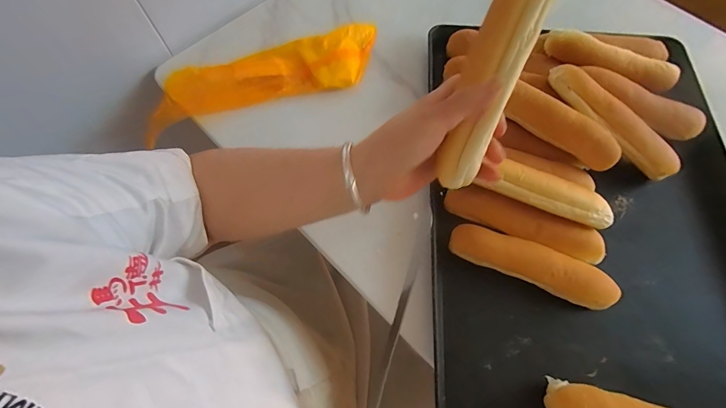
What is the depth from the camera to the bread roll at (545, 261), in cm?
39.7
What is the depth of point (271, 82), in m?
0.478
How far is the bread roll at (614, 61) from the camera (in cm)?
47.9
